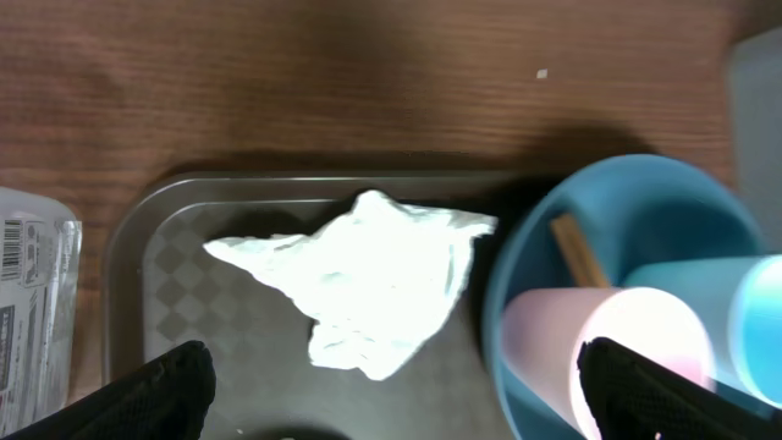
Is the pink cup at (555, 318)'s center x pixel coordinate less than the white tissue's? Answer: no
If the light blue cup at (728, 287) were removed, would the number of items to the right of the gripper, from the camera's view, go down? Answer: yes
To keep clear of the light blue cup at (728, 287), should the operator jog the gripper to the left or right, as seen in the camera image? Answer: left
If the white tissue and the pink cup at (555, 318) were accidentally swapped, on which side of the white tissue would the pink cup at (555, 318) then be, left or right? Answer: left
